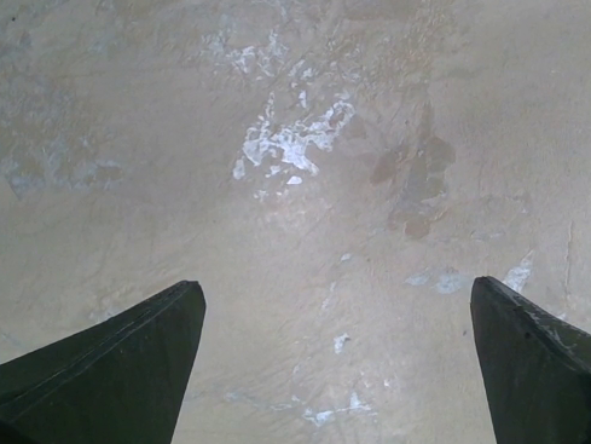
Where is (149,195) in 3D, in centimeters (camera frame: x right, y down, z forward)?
(-8.4, -1.6, 31.8)

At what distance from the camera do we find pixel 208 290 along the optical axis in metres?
0.319

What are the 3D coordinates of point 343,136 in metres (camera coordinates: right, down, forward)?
(0.028, -0.048, 0.289)

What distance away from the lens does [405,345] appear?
0.984 feet

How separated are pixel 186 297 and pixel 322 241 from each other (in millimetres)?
169

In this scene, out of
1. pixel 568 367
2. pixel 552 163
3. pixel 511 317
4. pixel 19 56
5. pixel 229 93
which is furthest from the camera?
pixel 19 56

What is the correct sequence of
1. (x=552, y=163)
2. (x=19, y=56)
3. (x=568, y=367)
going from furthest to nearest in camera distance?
(x=19, y=56) > (x=552, y=163) > (x=568, y=367)

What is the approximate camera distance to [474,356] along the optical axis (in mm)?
292

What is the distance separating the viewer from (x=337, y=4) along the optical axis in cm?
27.9

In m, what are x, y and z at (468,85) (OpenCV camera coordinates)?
(0.094, -0.074, 0.271)

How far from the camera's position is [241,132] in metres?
0.301

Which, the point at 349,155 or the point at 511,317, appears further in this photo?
the point at 349,155

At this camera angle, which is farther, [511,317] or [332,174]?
[332,174]

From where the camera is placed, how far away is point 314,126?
0.292 metres

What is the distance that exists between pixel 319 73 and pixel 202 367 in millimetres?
188

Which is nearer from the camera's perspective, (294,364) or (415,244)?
(415,244)

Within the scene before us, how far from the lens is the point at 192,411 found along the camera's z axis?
0.333 m

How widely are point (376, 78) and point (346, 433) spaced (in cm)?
21.0

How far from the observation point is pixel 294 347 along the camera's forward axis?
314mm

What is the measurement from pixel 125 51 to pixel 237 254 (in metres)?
0.133

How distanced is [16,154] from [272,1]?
0.178 m

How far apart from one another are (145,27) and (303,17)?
9.1 centimetres

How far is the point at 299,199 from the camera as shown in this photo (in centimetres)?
30.0
